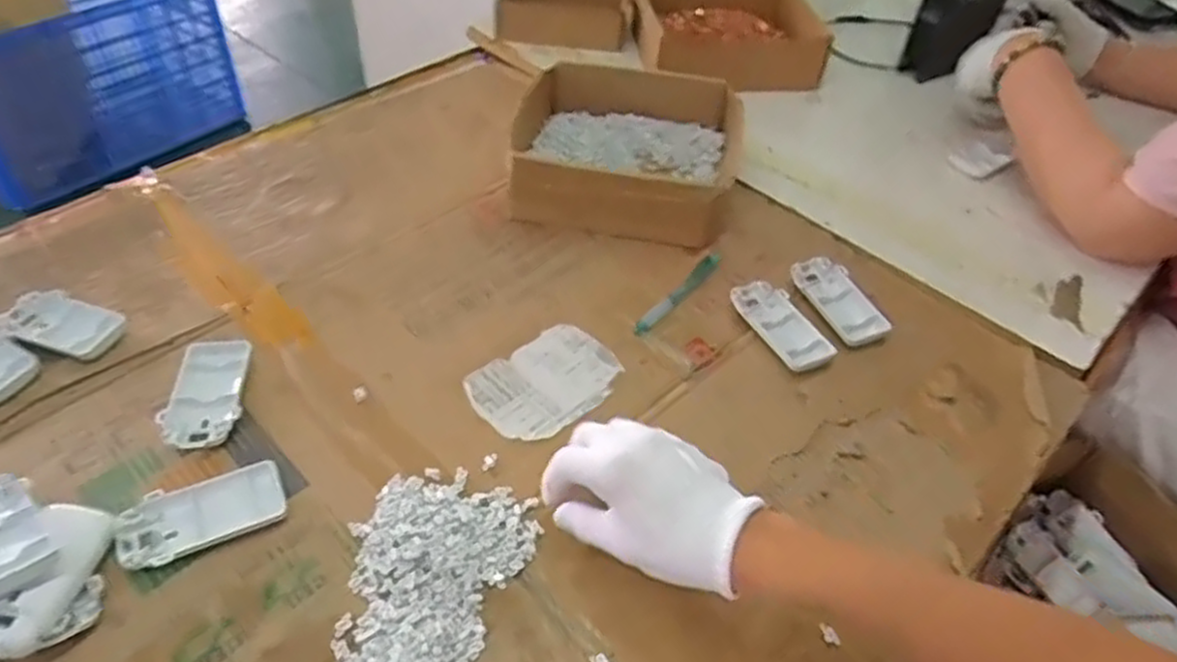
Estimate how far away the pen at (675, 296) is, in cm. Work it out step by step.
Edge pixels: (636, 334), (718, 255)
Actual span parallel to the image plane ≈ 9.9 cm
Span in the image = √((718 − 636)² + (334 − 255)²) = 114 px
Focal length ≈ 760 px
Depth = focal length × actual span ÷ span in the image = 760 × 9.9 ÷ 114 = 66.0 cm
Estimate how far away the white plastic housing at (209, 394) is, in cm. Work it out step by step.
Edge pixels: (233, 339), (182, 450)
Actual span parallel to the image plane ≈ 8.8 cm
Span in the image = √((233 − 182)² + (450 − 339)²) = 122 px
Depth = focal length × actual span ÷ span in the image = 760 × 8.8 ÷ 122 = 54.8 cm
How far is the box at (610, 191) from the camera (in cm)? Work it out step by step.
Edge pixels: (508, 156), (741, 156)
Actual span parallel to the image plane ≈ 23.4 cm
Span in the image = 741 − 508 = 233 px
Depth = focal length × actual span ÷ span in the image = 760 × 23.4 ÷ 233 = 76.3 cm
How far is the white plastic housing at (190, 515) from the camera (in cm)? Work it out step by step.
Edge pixels: (114, 545), (281, 481)
Actual span parallel to the image plane ≈ 11.5 cm
Span in the image = √((281 − 114)² + (545 − 481)²) = 179 px
Depth = focal length × actual span ÷ span in the image = 760 × 11.5 ÷ 179 = 48.8 cm
